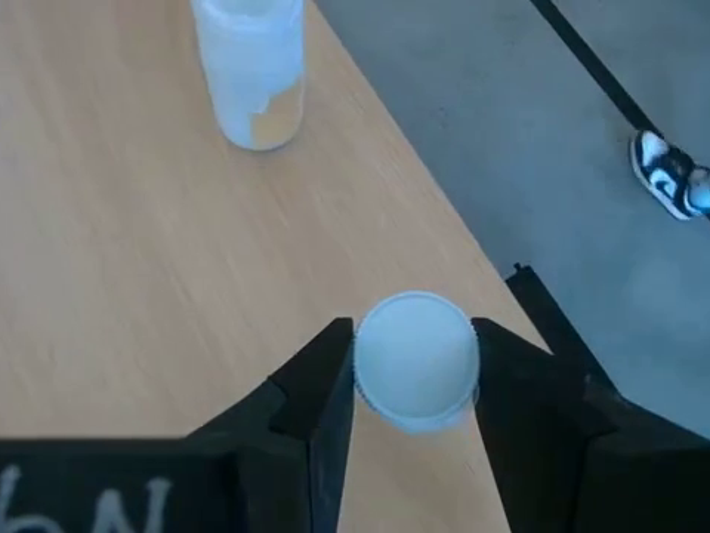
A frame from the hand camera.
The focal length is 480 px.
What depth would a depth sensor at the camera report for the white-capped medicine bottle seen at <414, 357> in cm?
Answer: About 9.4 centimeters.
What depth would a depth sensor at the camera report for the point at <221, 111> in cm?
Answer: About 16.8 centimeters.
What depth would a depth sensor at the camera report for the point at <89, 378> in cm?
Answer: About 15.4 centimeters.
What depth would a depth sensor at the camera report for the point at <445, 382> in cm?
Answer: About 9.3 centimeters.
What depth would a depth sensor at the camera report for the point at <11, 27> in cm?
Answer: About 19.0 centimeters.
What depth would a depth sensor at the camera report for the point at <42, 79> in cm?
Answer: About 18.5 centimeters.
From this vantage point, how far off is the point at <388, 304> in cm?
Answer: About 9.7 centimeters.
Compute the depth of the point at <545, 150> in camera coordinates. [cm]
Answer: About 138.9 centimeters.
